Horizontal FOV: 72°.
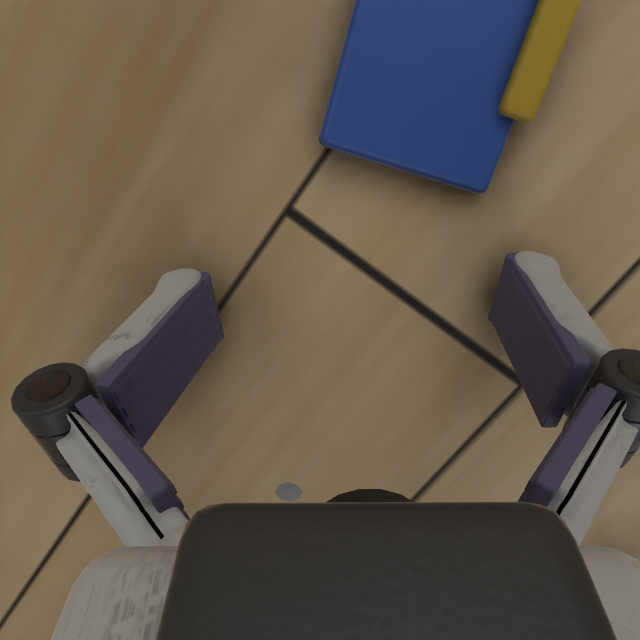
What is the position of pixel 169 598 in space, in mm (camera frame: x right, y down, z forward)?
(-11, 20, 32)

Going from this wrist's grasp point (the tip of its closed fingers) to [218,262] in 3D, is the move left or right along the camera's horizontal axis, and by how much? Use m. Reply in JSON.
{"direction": "left", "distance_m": 0.038}

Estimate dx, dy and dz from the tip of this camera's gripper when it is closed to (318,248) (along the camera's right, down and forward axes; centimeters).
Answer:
(-0.7, -1.2, -0.2)

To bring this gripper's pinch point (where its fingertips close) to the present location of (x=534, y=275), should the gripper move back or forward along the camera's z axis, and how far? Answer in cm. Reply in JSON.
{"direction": "back", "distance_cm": 1.9}

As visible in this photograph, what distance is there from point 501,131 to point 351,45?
4.6 cm

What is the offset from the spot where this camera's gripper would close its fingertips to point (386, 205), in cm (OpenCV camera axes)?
(1.3, -2.5, -0.5)

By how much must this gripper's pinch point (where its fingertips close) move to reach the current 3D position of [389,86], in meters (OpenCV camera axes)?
(0.011, -0.051, -0.022)

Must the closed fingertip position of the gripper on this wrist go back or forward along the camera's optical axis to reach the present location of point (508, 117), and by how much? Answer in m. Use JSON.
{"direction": "back", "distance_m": 0.018}

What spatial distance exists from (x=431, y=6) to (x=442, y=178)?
0.04 m

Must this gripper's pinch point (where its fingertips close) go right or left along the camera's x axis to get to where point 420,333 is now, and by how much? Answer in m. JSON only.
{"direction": "right", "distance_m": 0.026}

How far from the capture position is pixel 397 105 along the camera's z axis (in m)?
0.12

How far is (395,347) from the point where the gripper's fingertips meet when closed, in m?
0.03

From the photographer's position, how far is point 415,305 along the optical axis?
5.57 inches

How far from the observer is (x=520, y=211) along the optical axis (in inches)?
5.24

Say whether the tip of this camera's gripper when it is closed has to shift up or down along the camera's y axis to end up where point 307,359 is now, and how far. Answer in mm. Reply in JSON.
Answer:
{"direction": "down", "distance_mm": 23}

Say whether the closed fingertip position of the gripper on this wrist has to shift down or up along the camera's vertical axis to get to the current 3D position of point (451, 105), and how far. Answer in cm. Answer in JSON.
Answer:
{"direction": "up", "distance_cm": 4.7}

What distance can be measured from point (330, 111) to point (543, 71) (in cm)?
5.4

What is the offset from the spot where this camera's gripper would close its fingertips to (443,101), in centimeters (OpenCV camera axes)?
(2.6, -4.8, -2.0)

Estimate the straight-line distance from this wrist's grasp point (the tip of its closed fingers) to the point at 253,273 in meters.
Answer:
0.03

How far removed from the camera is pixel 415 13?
4.28 inches
